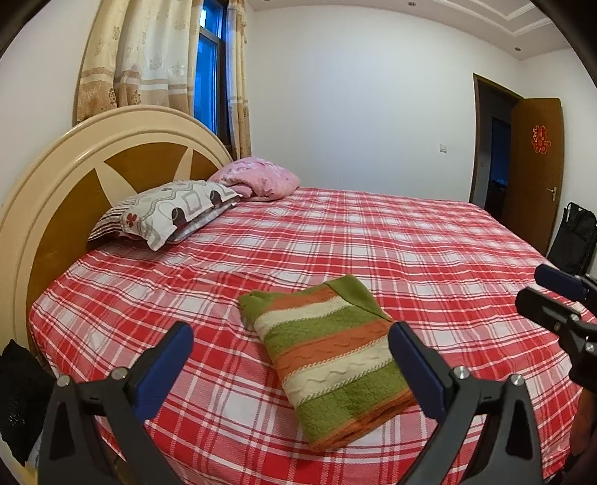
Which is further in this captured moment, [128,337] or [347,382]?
[128,337]

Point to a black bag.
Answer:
(578, 240)

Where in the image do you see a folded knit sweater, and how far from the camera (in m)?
[327, 353], 0.271 m

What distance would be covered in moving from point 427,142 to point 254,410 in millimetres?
2562

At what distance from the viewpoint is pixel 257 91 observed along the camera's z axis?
184.6 cm

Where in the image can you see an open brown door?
(537,171)

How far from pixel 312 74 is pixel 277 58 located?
1.257ft

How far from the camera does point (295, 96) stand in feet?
6.187

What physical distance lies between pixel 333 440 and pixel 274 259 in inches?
18.44

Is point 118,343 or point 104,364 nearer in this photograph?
point 104,364

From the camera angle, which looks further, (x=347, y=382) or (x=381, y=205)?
(x=381, y=205)

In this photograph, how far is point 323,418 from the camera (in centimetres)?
19.4

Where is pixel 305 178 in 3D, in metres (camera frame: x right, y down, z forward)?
(0.072, -0.618, 2.190)

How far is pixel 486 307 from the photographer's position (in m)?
0.401

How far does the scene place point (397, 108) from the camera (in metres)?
1.886

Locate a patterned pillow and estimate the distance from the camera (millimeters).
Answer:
[174,213], 625 millimeters

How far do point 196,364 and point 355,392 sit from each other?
0.757ft

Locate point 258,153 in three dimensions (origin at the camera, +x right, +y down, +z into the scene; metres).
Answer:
(-0.367, -0.842, 2.068)

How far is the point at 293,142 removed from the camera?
2.054 metres

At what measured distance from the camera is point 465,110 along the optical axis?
175.9 cm

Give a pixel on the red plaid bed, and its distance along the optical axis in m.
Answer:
(411, 255), 0.649 m

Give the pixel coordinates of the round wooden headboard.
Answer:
(47,201)

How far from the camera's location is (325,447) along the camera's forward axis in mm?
174
